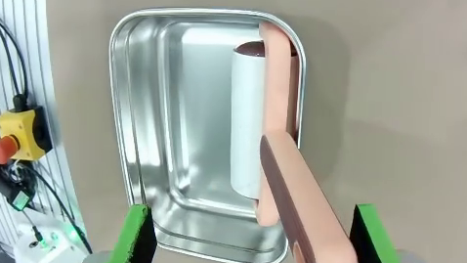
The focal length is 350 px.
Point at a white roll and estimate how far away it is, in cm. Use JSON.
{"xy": [249, 56], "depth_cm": 20.6}
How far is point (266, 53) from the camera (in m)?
0.199
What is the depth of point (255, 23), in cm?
24.1
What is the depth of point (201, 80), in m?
0.271
